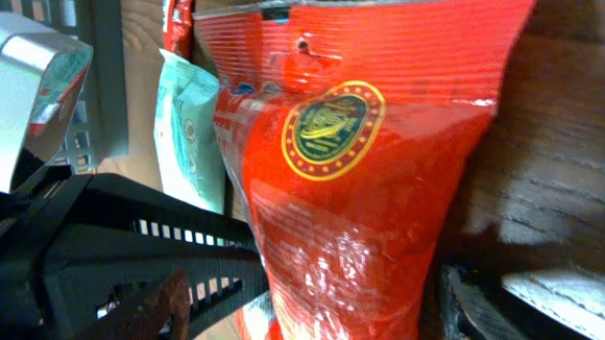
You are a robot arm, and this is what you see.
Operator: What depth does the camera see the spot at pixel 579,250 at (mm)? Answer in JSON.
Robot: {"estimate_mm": 70}
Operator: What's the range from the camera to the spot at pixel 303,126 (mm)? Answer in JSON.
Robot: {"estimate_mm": 97}
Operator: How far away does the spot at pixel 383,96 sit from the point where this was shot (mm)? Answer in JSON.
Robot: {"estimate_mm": 92}
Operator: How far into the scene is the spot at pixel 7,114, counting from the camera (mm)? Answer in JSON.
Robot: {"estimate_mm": 86}
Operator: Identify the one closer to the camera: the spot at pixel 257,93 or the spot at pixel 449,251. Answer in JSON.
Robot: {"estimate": "spot at pixel 449,251"}
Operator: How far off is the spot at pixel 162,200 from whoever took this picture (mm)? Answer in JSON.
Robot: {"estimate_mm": 146}
